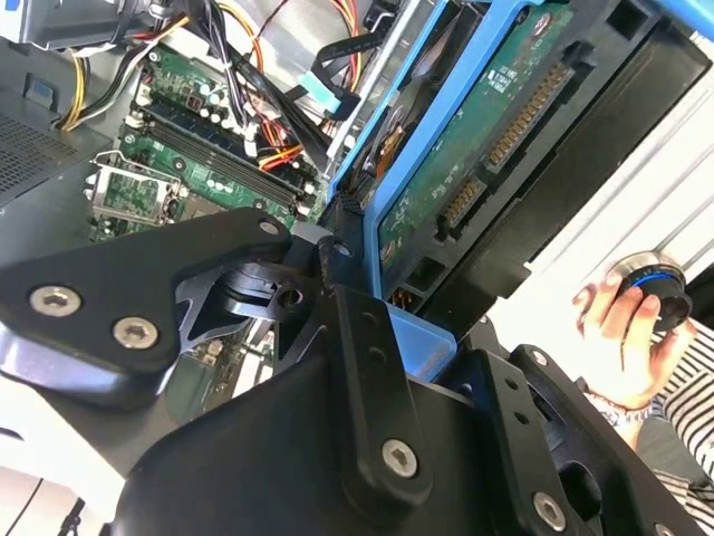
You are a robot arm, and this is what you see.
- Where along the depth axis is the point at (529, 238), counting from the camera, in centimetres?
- Approximately 10.2 cm.
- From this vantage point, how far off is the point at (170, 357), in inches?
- Approximately 2.6 in.
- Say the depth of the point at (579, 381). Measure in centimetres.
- Approximately 51.7 cm.
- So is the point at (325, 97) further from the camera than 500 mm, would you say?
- No.
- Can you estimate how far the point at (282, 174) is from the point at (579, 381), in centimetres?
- Approximately 41.5 cm.
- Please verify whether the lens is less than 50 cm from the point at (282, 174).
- Yes.
